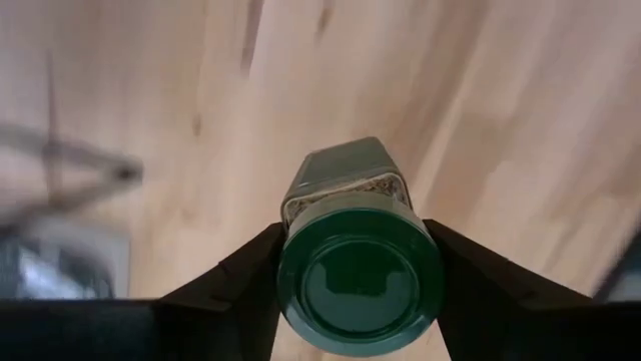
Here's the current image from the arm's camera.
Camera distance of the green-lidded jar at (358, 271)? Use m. approximately 0.08 metres
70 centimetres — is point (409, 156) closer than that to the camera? yes
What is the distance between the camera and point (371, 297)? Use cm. approximately 8 centimetres
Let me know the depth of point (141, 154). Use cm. approximately 31 centimetres
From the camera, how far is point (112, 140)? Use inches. approximately 12 inches
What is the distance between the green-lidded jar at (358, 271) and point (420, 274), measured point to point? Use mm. approximately 15 millimetres
